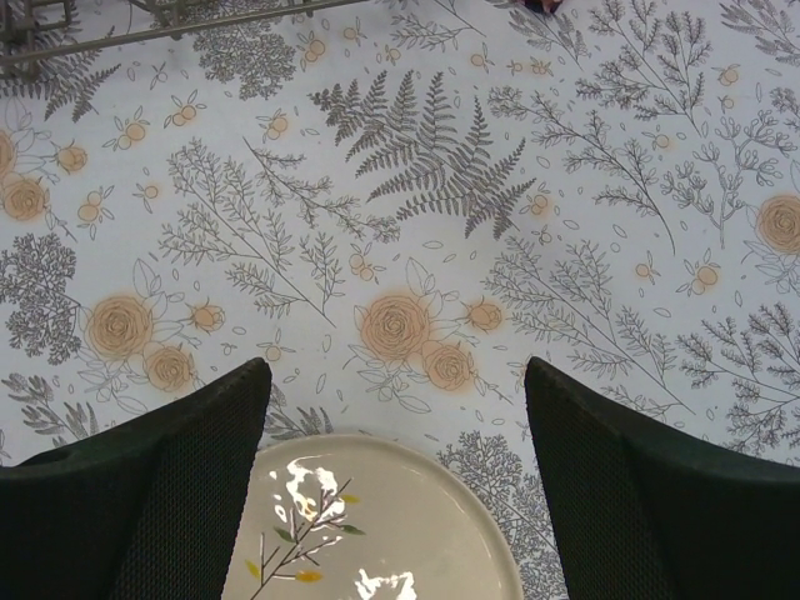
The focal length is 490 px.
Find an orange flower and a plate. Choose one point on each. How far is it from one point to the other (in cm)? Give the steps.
Orange flower: at (395, 330), depth: about 30.6 cm
Plate: at (354, 518), depth: about 28.4 cm
Offset across the image: about 11.0 cm
Depth offset = 30.6 - 28.4 = 2.2 cm
Total distance = sqrt(offset across the image^2 + depth offset^2) = sqrt(11.0^2 + 2.2^2) = 11.2 cm
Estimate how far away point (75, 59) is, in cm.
32.5
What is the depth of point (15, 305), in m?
0.304
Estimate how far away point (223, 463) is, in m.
0.110
